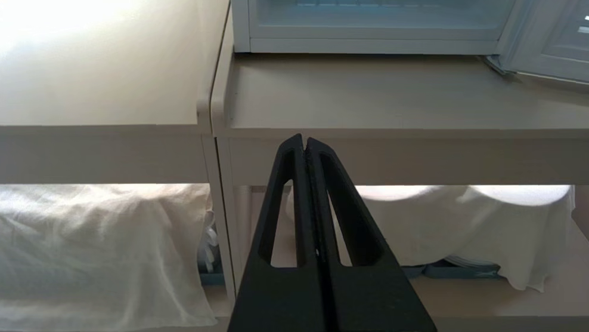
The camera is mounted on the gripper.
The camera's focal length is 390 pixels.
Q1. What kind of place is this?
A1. Indoors, by pale furniture with open shelves

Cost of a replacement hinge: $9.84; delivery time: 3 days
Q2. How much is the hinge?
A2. $9.84

Q3. Give the 3D distance separating the spot at (366, 36) and the spot at pixel (172, 137).
A3. 285 millimetres

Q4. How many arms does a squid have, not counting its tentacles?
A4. A squid has eight arms, besides its two tentacles.

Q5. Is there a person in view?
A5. No, there's nobody in view.

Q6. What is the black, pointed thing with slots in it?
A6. It's the gripper, with its two fingers close together.

